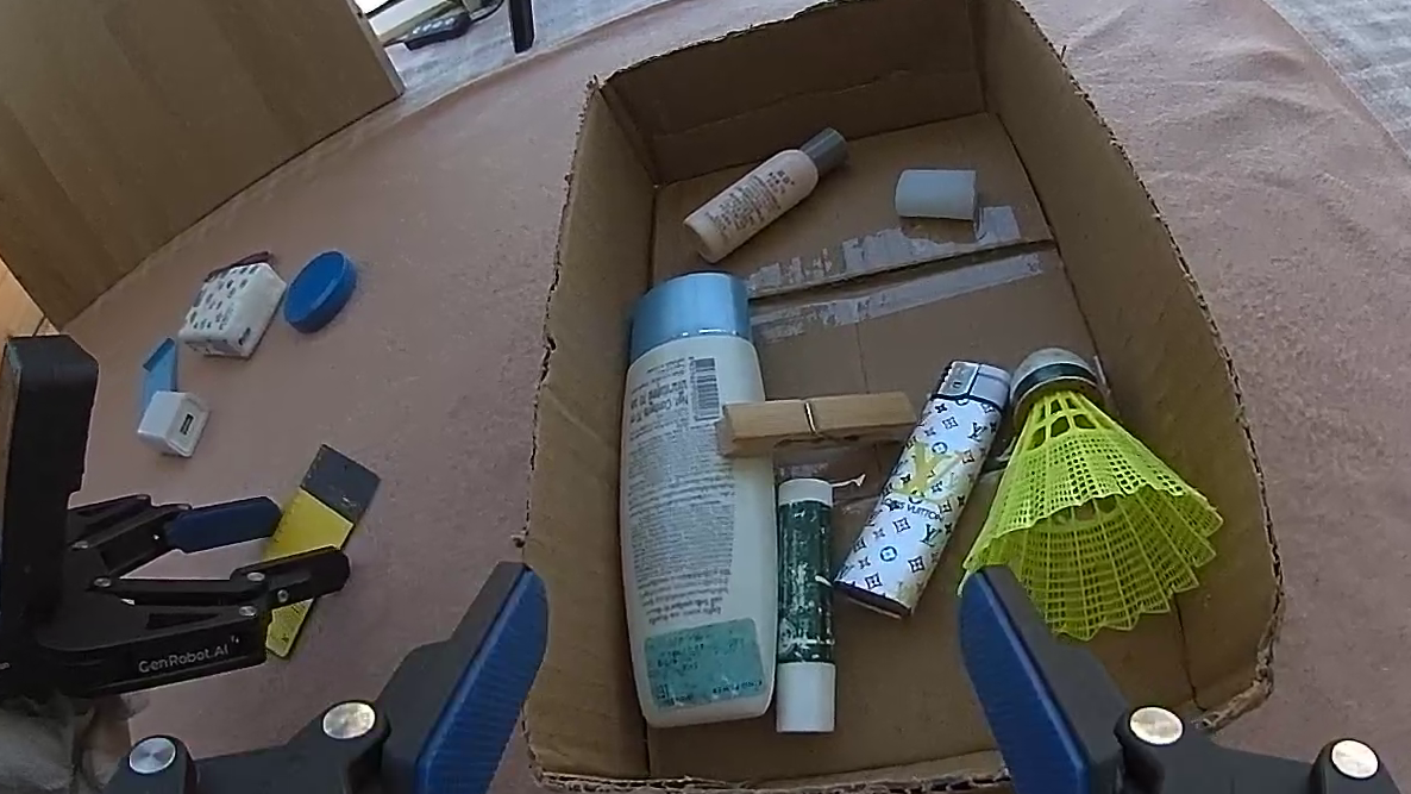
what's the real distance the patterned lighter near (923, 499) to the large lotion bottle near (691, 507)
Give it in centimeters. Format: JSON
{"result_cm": 6.3}
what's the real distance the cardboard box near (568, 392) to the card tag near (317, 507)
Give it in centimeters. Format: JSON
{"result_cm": 17.0}
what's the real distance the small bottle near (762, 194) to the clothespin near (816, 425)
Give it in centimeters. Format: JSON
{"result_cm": 10.5}
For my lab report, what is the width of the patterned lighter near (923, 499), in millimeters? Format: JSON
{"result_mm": 23}
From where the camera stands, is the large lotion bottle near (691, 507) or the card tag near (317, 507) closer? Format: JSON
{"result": "large lotion bottle"}
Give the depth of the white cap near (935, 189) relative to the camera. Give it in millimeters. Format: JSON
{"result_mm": 253}
